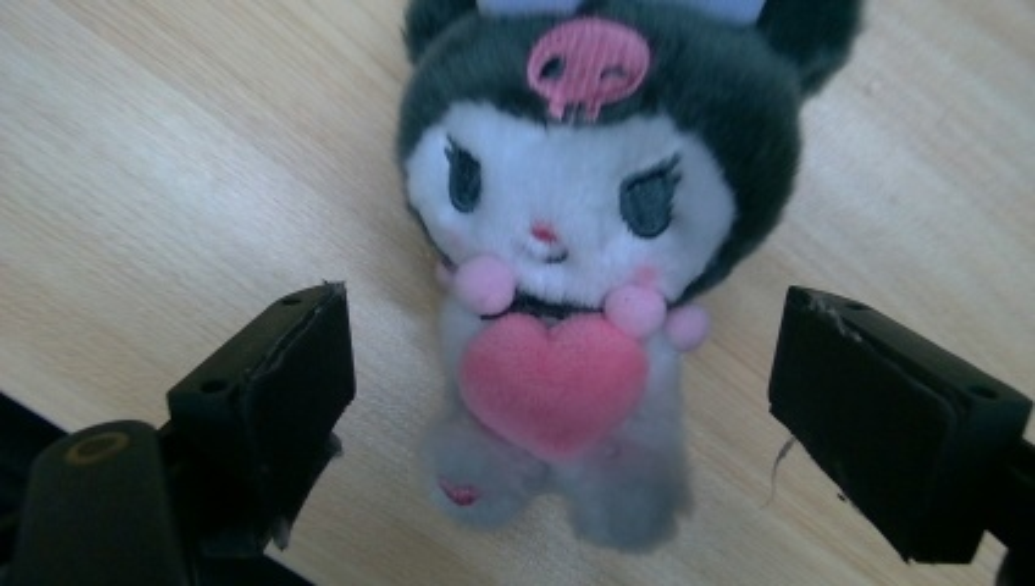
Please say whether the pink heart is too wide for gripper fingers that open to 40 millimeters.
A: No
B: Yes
A
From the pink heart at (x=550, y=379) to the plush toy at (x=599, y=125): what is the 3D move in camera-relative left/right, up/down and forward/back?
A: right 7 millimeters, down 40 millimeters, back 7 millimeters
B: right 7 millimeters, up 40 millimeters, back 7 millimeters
B
